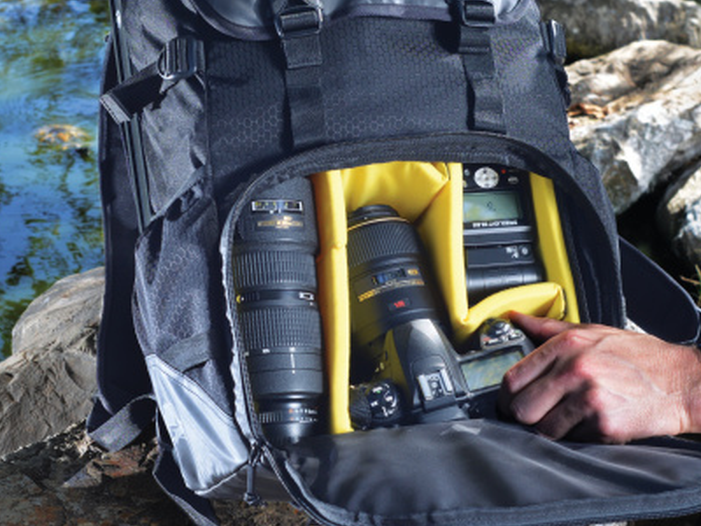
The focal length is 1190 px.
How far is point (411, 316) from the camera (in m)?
1.880
